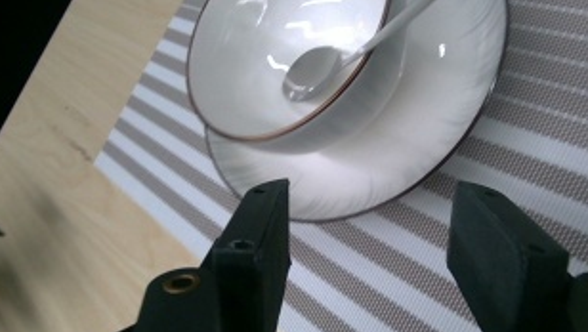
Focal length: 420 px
From where this photo was taken, how far away is the point at (107, 71) in metres? 0.422 m, roughly.
Say whether the point at (176, 115) is located less than 0.8 m from the camera that shot this. yes
Any idea how far the point at (302, 331) is from the point at (67, 102) in metres? Just about 0.364 m.
how far is the point at (331, 33) from the point at (107, 71) in real life
I need it in metres. About 0.281 m apart.
i need the depth for the point at (302, 331)
I need it in metres. Its depth is about 0.221 m.
